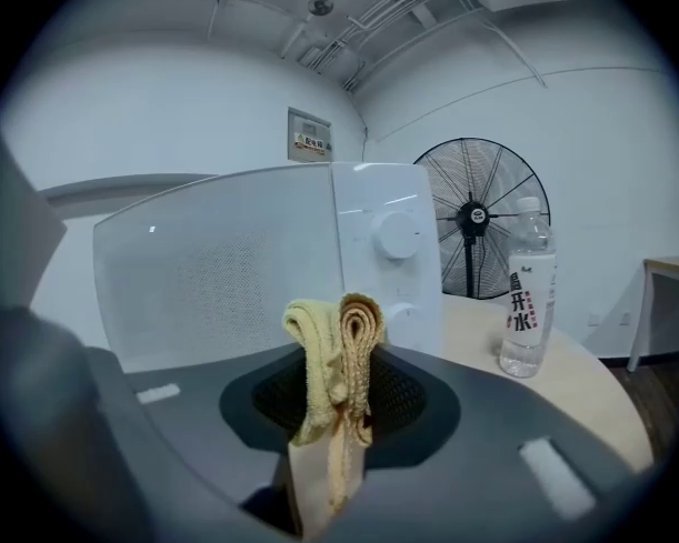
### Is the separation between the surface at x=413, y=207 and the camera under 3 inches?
no

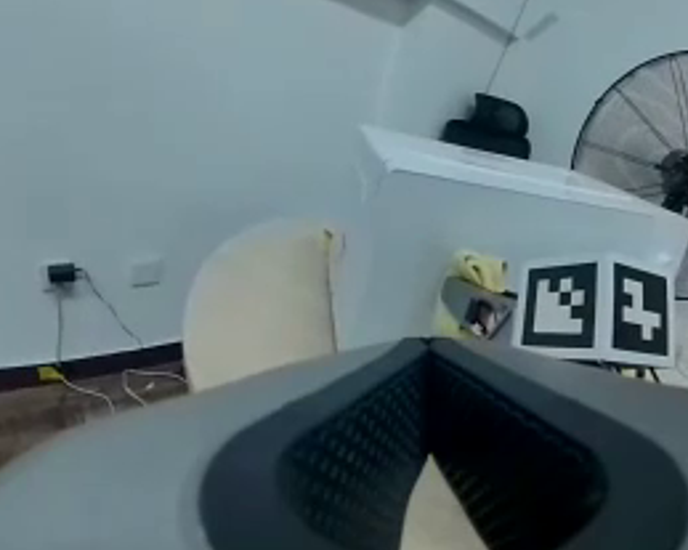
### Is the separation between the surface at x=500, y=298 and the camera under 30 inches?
yes

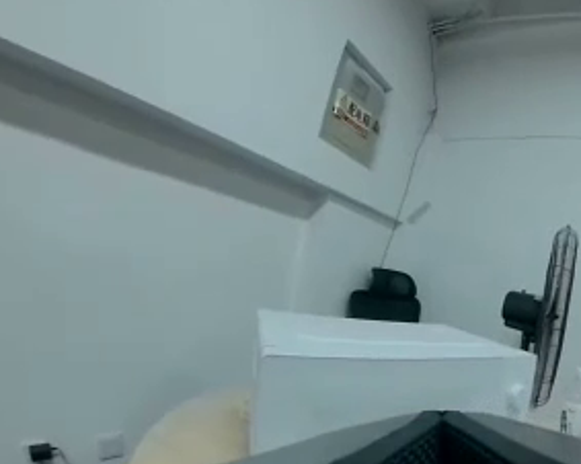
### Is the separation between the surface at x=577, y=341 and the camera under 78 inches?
yes

